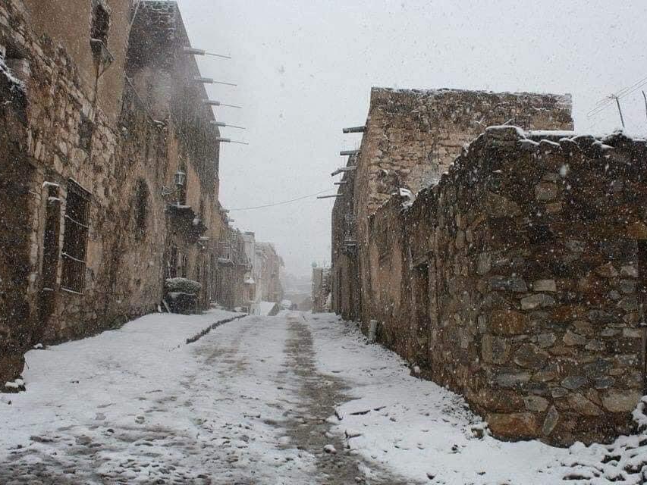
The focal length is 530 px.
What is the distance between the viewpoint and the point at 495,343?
171 inches

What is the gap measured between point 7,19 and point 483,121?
988cm

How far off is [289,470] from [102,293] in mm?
6656

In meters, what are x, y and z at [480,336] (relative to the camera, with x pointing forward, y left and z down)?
(4.54, -1.35, 0.81)

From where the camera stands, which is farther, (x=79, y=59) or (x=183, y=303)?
(x=183, y=303)

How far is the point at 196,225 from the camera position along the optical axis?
683 inches

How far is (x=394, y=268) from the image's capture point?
8.81m

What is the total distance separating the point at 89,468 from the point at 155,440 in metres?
0.67

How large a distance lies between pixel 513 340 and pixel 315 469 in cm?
189

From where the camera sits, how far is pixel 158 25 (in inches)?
644

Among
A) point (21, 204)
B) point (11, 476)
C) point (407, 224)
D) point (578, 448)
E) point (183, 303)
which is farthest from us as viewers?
point (183, 303)

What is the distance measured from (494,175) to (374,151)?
792 cm

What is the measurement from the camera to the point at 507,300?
14.3 feet

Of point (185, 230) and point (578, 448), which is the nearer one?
point (578, 448)

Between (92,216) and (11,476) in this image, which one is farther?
(92,216)

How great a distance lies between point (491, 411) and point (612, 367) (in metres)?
1.06

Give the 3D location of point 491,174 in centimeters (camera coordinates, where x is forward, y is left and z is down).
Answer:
(448, -143, -58)

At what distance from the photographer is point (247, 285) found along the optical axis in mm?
44517

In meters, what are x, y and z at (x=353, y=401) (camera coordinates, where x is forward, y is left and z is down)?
(5.54, -0.32, 1.68)

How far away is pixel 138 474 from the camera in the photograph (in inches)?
129

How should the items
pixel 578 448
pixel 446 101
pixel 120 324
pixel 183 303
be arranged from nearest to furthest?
pixel 578 448, pixel 120 324, pixel 446 101, pixel 183 303

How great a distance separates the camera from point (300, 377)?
22.8 ft

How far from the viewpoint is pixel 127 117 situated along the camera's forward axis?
1030 centimetres
